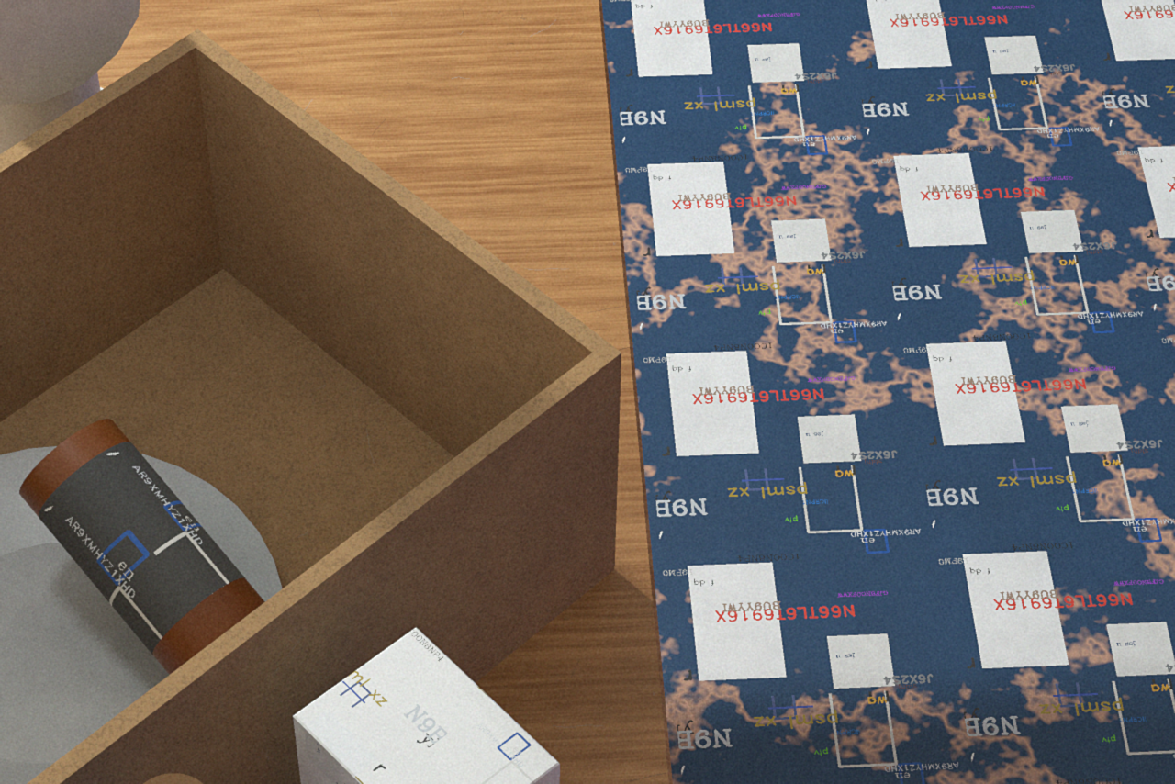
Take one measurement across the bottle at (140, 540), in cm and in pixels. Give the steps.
Real span: about 5.5 cm
Edge pixels: (92, 581), (183, 505)
Span in pixels = sqrt((183 - 92)^2 + (581 - 505)^2) = 119 px
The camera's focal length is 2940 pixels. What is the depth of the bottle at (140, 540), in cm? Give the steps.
Depth = focal length * real span / span in pixels = 2940 * 5.5 / 119 = 135.9 cm
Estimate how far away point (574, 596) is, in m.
1.469
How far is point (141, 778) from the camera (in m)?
1.253
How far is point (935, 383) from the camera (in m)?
2.406
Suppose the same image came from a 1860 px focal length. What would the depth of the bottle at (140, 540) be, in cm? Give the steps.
Depth = focal length * real span / span in pixels = 1860 * 5.5 / 119 = 86.0 cm
